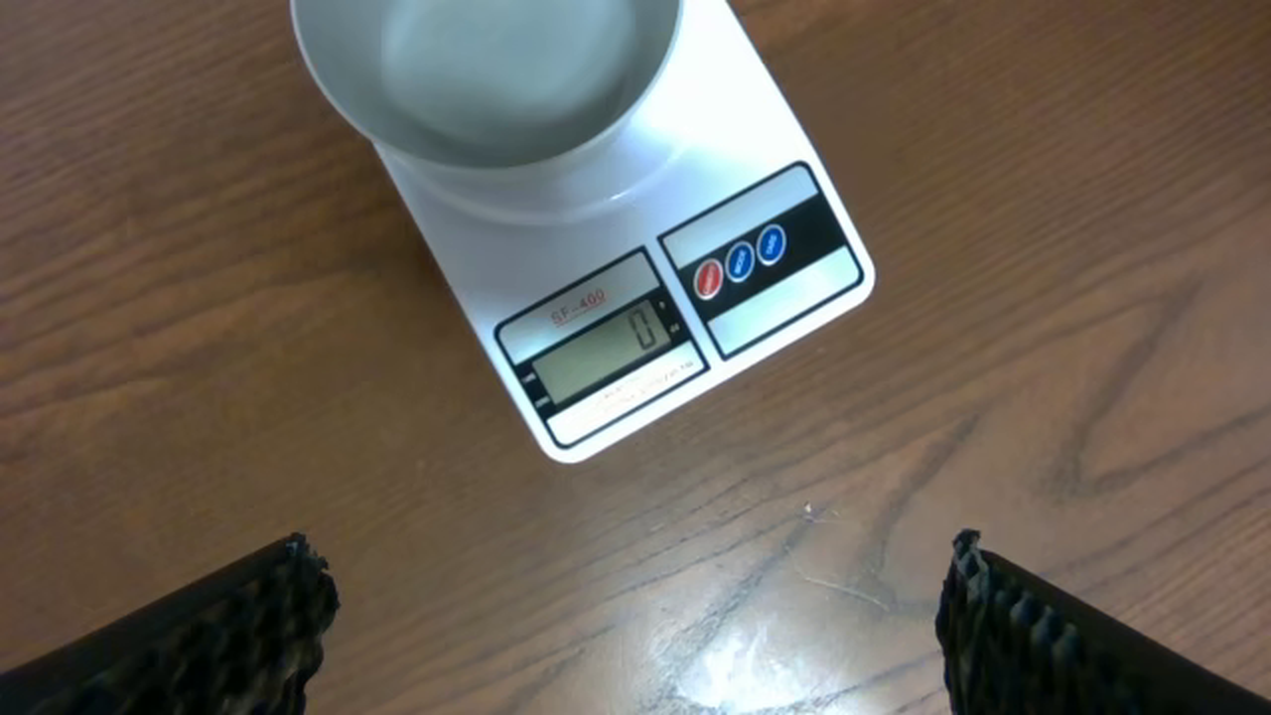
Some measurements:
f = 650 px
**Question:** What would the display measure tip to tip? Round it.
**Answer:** Approx. 5 cm

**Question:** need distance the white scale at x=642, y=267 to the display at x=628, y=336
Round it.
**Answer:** Approx. 3 cm

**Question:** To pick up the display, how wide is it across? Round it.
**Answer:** Approx. 2 cm

